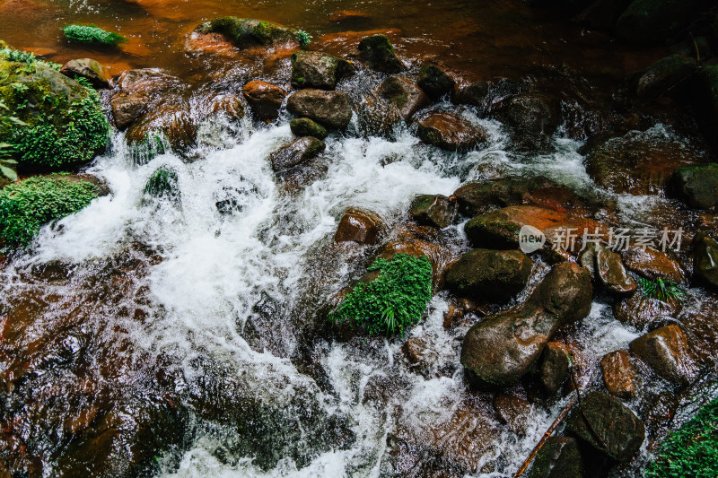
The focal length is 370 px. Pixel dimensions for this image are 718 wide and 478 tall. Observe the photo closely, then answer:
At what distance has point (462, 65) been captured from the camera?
10.7 metres

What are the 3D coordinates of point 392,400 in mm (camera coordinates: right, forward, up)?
(458, 5051, -2201)

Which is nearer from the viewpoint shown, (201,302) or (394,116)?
(201,302)

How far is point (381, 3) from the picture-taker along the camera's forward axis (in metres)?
14.7

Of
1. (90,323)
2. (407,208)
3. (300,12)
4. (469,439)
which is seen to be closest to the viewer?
(469,439)

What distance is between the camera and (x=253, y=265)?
22.4 ft

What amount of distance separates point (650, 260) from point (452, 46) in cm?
883

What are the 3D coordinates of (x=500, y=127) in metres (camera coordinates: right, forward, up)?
(3.46, 9.09, 2.73)

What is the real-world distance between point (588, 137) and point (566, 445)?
7263mm

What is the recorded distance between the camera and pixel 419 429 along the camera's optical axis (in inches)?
187

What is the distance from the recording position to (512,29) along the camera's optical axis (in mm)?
12602

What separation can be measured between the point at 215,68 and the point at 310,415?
10037 mm

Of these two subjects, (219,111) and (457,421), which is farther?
(219,111)

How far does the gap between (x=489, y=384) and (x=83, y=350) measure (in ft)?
19.0

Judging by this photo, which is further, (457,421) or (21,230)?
(21,230)

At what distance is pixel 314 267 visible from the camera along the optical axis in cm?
662

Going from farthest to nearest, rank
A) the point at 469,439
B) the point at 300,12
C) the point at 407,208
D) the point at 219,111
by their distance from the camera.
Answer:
1. the point at 300,12
2. the point at 219,111
3. the point at 407,208
4. the point at 469,439

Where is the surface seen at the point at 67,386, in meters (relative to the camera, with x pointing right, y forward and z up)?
(-3.97, 5.06, -2.01)

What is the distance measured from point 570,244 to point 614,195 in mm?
2030

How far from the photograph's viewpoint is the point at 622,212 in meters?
6.76

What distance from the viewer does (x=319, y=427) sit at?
4891 millimetres

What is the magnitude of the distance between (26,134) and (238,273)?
5.41m

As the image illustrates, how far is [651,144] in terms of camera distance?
313 inches
